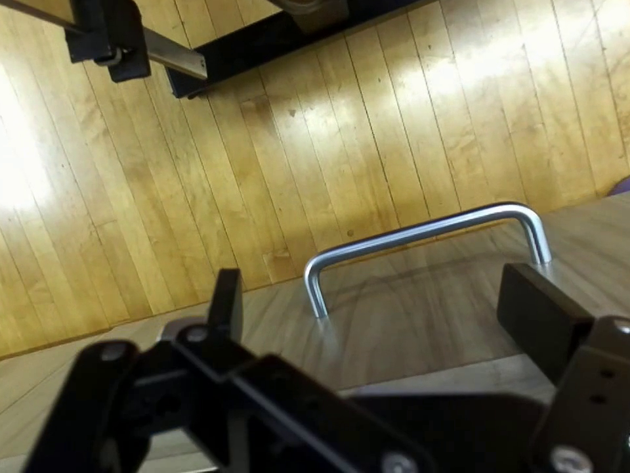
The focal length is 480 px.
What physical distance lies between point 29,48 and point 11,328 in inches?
25.95

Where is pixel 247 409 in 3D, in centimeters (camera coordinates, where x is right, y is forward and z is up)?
(-1.3, 8.9, -3.2)

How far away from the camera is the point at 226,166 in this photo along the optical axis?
0.977m

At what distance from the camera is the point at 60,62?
97.4cm

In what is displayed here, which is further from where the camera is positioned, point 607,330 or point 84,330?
point 84,330

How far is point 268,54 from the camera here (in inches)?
33.55

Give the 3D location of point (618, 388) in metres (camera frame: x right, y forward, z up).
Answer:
(0.052, 0.088, -0.026)

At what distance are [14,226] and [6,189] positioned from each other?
0.088m

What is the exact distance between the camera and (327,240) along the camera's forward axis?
3.211 ft

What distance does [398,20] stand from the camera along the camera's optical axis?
2.896 ft

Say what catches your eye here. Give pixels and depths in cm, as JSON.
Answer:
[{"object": "floor", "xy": [250, 198], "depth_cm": 98.4}]

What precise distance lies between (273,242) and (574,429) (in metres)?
0.926

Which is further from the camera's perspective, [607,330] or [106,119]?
[106,119]

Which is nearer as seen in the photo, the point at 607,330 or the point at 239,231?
the point at 607,330

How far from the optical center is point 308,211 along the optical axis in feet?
3.192

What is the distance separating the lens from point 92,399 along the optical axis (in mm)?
88

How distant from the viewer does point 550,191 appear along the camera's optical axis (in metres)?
0.910

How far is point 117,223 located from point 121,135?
0.192 m
